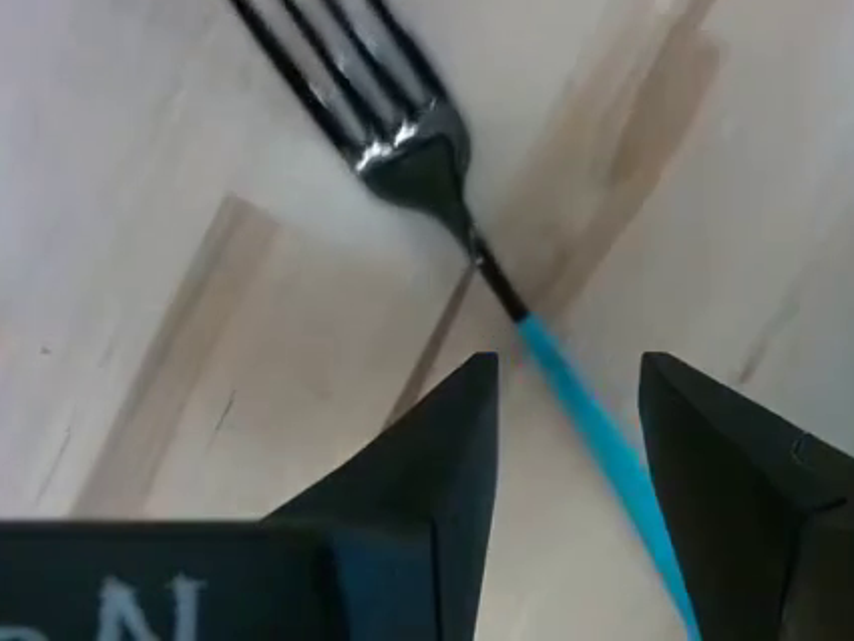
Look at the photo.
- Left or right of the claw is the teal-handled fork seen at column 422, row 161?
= left
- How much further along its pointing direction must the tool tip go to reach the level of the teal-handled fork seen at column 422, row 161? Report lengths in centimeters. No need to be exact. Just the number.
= 2
